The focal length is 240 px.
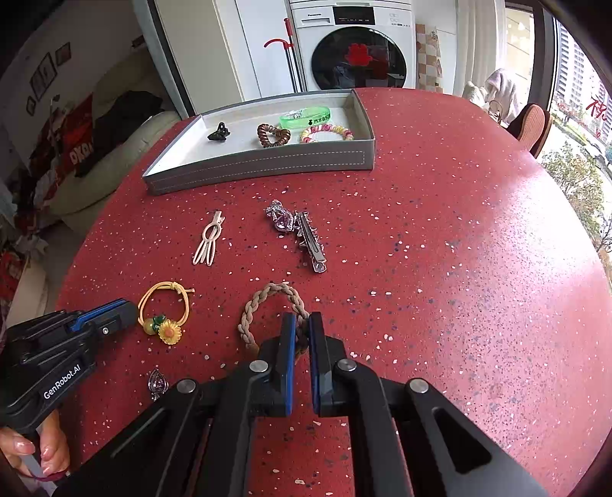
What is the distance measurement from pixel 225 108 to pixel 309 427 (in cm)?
48.0

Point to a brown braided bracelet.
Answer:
(274,312)

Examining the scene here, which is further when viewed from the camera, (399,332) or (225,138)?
(225,138)

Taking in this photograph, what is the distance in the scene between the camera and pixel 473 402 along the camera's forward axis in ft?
0.318

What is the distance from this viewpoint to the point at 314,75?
3.120 ft

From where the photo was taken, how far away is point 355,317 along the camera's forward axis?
0.482ft

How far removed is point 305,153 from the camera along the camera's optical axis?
219 millimetres

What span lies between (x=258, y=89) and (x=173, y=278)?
51.83 inches

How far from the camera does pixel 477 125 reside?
0.278 metres

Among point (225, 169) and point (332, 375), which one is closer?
point (332, 375)

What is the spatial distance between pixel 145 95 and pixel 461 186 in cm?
154.3

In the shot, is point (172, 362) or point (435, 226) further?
point (435, 226)

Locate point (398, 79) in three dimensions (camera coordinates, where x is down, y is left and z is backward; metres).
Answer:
(-1.762, -0.964, -1.621)

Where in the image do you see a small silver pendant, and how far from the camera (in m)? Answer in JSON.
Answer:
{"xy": [157, 382], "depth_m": 0.132}

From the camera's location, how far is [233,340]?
15.1cm

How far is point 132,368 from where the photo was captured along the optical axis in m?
0.146

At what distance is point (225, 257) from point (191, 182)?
13.5 centimetres

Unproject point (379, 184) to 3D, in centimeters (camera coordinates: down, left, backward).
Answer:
(-7.5, -7.9, -21.4)

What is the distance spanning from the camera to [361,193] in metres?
0.210
